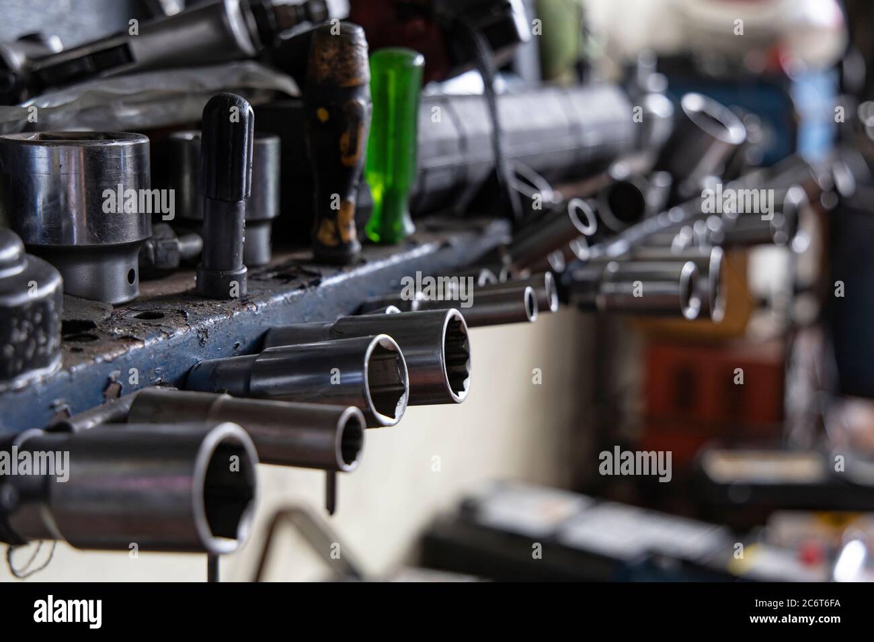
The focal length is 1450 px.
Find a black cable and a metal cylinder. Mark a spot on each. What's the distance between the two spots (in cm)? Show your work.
Black cable: at (493, 115), depth ≈ 81.0 cm
Metal cylinder: at (267, 424), depth ≈ 54.1 cm
Difference across the image ≈ 18.1 cm
Depth difference = 81.0 − 54.1 = 26.9 cm
Distance = √(difference across the image² + depth difference²) = √(18.1² + 26.9²) = 32.4 cm
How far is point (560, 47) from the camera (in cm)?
120.6
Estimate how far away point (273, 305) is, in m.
0.632
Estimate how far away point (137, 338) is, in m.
0.570
